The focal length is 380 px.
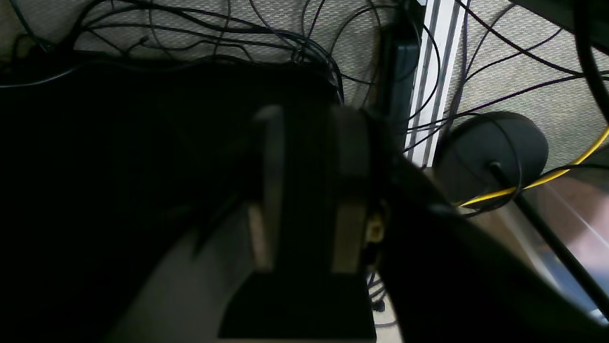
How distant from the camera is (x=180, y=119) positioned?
49.7 cm

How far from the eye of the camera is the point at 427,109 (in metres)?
0.658

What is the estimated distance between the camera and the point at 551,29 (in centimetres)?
62.9

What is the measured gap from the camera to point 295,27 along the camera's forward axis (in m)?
0.598

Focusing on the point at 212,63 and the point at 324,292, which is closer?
the point at 324,292

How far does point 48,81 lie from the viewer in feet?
1.799

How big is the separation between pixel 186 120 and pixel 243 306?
0.296 meters

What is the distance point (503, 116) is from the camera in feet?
2.369

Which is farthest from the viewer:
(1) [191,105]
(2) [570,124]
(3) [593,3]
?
(2) [570,124]

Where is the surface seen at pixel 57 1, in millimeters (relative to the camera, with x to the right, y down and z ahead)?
(-377, -260, 580)

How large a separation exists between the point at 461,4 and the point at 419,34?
0.073 metres

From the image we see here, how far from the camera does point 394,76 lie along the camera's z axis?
602 millimetres

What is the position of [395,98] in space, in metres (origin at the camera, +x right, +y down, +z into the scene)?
(0.150, -0.122, 0.623)

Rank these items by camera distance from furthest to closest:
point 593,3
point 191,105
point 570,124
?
1. point 570,124
2. point 191,105
3. point 593,3

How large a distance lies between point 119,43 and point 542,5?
596 millimetres

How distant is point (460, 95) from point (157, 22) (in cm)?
53.6

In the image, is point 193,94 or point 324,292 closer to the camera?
point 324,292

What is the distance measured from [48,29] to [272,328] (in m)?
0.612

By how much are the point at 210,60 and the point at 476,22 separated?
1.461 feet

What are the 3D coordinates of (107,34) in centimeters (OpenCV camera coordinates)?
(-31.4, -21.9, 60.9)

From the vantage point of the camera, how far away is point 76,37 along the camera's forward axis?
61.3 cm

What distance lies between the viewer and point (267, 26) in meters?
0.596
